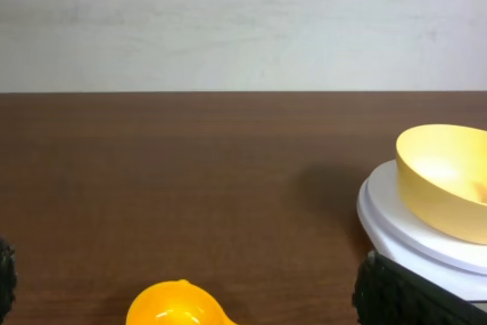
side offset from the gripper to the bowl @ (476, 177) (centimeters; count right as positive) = 26
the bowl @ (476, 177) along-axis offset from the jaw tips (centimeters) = 21
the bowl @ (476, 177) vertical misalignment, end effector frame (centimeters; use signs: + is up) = -10
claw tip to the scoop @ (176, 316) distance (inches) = 7
